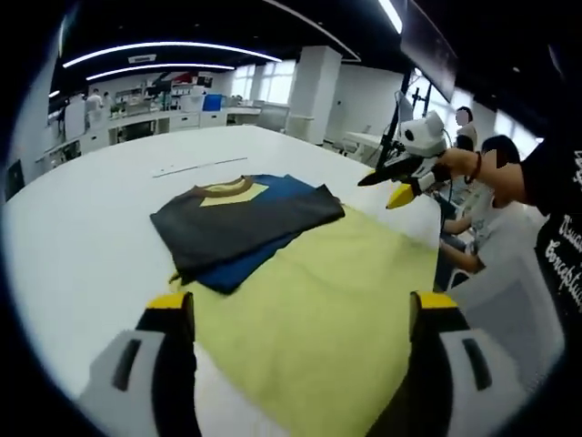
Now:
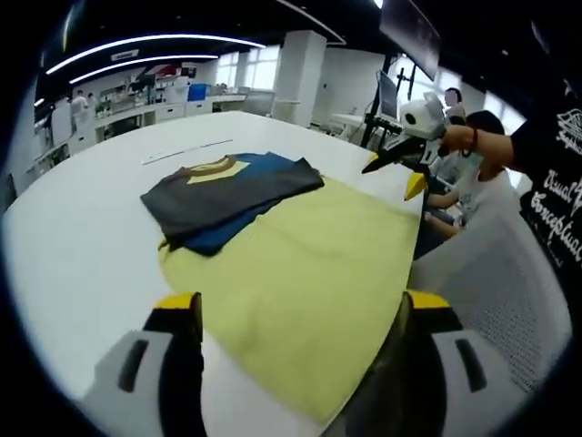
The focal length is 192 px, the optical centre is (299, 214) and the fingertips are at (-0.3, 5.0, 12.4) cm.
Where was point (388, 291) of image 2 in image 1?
[402, 333]
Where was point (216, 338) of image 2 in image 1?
[234, 381]
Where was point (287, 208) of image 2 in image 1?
[308, 242]
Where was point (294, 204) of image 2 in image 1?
[314, 236]
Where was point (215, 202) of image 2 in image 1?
[230, 231]
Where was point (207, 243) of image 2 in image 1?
[223, 280]
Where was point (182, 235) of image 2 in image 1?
[195, 268]
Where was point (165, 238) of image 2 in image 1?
[177, 270]
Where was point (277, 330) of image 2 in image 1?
[298, 375]
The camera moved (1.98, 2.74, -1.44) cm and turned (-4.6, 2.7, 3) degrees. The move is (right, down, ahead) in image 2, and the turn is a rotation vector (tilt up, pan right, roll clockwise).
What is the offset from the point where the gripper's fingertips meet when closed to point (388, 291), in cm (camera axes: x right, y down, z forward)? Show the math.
Match in image 1: (402, 333)
Lens distortion: too large to triangulate
Depth by eye ≈ 20.0 cm
Right of the camera ≈ 10.8 cm
Down from the camera ≈ 9.3 cm
From the fingertips = (right, down, depth) - fingertips = (10.8, 9.3, 20.0) - (-0.3, 5.0, 12.4) = (11.1, 4.3, 7.6) cm
Between the fingers? no
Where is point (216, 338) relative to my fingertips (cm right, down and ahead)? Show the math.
Match in image 1: (234, 381)
Lens distortion: too large to triangulate
Depth by eye ≈ 13.1 cm
Right of the camera ≈ -7.2 cm
Down from the camera ≈ 10.8 cm
From the fingertips = (right, down, depth) - fingertips = (-7.2, 10.8, 13.1) - (-0.3, 5.0, 12.4) = (-6.9, 5.8, 0.7) cm
Between the fingers? no
